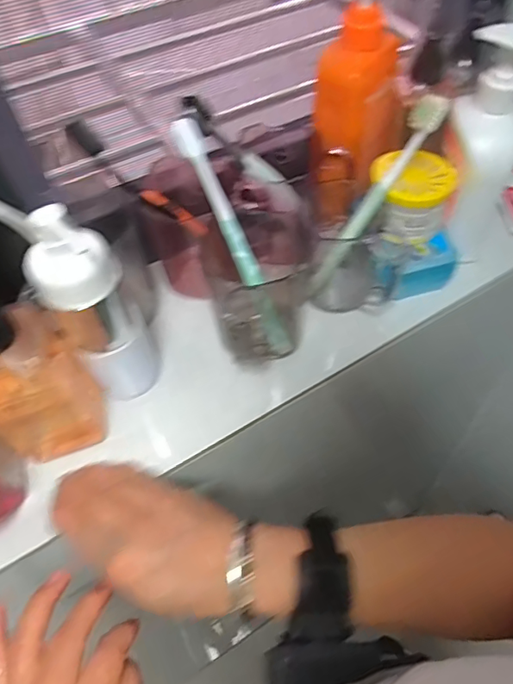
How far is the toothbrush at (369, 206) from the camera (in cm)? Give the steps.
Opposite edges: (440, 95), (307, 295)
Real span across the view ≈ 19.1 cm
Span in the image = √((440 − 307)² + (295 − 95)²) = 240 px
Focal length ≈ 510 px
Distance from the camera = focal length × real span / span in the image = 510 × 19.1 / 240 = 40.6 cm
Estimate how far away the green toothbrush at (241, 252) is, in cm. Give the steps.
Opposite edges: (179, 118), (288, 355)
Real span across the view ≈ 19.8 cm
Span in the image = √((288 − 179)² + (355 − 118)²) = 261 px
Distance from the camera = focal length × real span / span in the image = 510 × 19.8 / 261 = 38.7 cm
